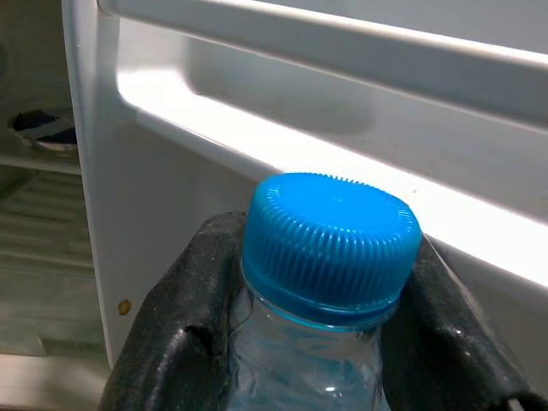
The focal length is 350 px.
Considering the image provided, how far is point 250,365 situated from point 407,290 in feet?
0.108

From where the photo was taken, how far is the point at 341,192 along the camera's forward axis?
71 millimetres

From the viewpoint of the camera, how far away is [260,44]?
0.119m

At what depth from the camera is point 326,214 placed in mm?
61

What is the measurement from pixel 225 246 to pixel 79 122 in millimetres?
138

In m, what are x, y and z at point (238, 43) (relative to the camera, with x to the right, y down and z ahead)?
(-0.012, -0.057, 0.125)

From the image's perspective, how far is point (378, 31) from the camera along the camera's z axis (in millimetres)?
94

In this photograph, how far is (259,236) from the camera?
61 millimetres

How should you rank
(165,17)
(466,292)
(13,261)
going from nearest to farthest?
(466,292) → (165,17) → (13,261)

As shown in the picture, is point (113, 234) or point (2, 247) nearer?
point (113, 234)

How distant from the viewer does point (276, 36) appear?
0.372ft

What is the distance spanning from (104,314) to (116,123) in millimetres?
146

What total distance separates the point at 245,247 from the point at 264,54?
0.082 metres

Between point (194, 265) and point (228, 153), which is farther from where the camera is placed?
point (228, 153)

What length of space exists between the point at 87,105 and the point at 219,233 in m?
0.129

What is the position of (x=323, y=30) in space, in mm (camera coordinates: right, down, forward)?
(16, -51, 103)

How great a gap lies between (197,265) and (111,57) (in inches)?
5.27

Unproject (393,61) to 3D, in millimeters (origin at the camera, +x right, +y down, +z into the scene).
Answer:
(34, -38, 93)

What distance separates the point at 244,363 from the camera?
0.066 metres

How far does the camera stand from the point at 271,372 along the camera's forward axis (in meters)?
0.064

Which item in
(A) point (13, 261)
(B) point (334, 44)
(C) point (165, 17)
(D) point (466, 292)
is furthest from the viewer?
(A) point (13, 261)

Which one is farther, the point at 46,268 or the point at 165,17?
the point at 46,268

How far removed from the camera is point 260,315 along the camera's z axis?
0.208ft
